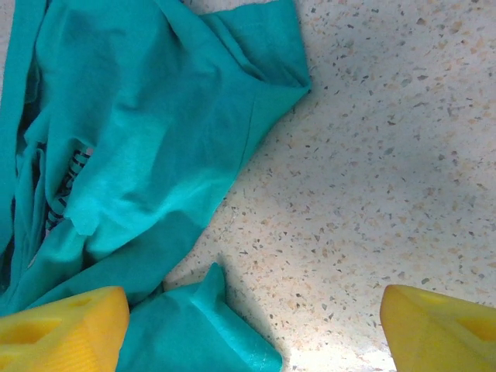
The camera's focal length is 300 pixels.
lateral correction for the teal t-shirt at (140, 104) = left
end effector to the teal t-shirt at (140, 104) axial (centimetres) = 10.2
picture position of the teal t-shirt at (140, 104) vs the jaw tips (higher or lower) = higher
